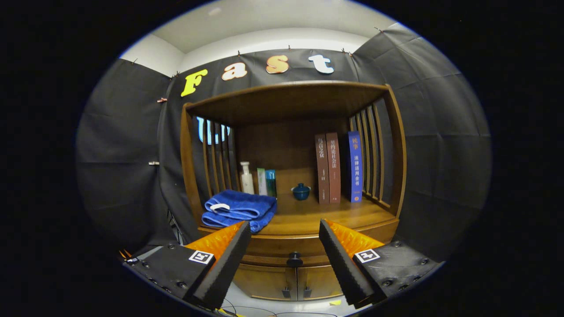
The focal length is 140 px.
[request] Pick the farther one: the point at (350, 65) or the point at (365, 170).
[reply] The point at (350, 65)
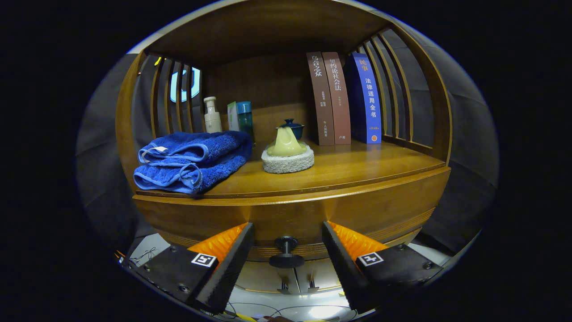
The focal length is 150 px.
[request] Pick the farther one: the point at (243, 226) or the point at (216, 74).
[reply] The point at (216, 74)
